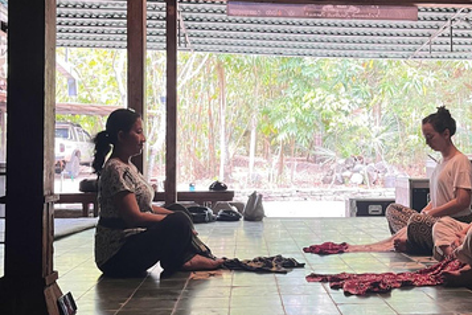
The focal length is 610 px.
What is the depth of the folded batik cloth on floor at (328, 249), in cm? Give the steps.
Edge pixels: (303, 250), (348, 246)
Real size ≈ 39.0 cm
Apparent size = √((348 − 303)² + (250 − 246)²) = 45 px
Distance from the camera = focal length × real size / apparent size = 610 × 39.0 / 45 = 528.7 cm
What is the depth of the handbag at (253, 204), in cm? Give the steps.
Edge pixels: (254, 191), (254, 221)
Real size ≈ 39.4 cm
Apparent size = 221 − 191 = 30 px
Distance from the camera = focal length × real size / apparent size = 610 × 39.4 / 30 = 801.1 cm
